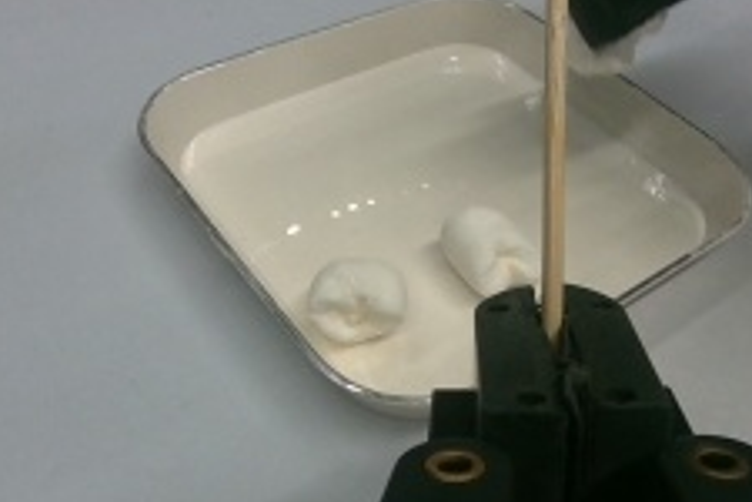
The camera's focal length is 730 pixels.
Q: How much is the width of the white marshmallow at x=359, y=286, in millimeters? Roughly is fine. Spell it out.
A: Twenty-five millimetres
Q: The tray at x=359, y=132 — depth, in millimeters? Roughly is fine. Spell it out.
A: Two hundred fifty-two millimetres
